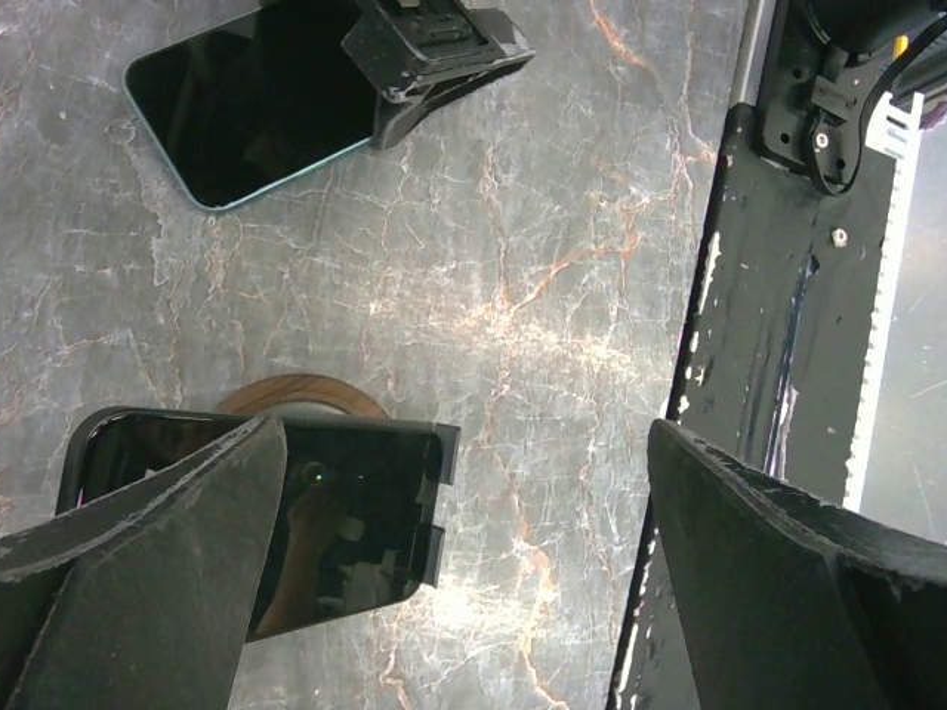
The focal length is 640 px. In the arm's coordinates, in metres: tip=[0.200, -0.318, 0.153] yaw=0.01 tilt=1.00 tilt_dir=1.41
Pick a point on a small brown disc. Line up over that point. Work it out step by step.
Small brown disc: pixel (298, 397)
Going straight down, the gripper lands at: (398, 429)
Gap right in the picture ≈ -0.039 m
Gap up in the picture ≈ 0.013 m
Picture right, in the arm's axes = (cos(yaw), sin(yaw)) = (cos(0.01), sin(0.01)) = (1.000, 0.010)
Picture up, in the arm's axes = (-sin(yaw), cos(yaw)) = (-0.010, 1.000)
Move = gap right × picture right + gap up × picture up = -0.039 × (1.000, 0.010) + 0.013 × (-0.010, 1.000) = (-0.039, 0.013) m
Goal = tip + move = (0.200, -0.318) + (-0.039, 0.013) = (0.161, -0.305) m
Length of the move = √((-0.039)² + 0.013²) = 0.041 m
Lined up to begin with (within 0.02 m)? 0.041 ≥ 0.02, so no
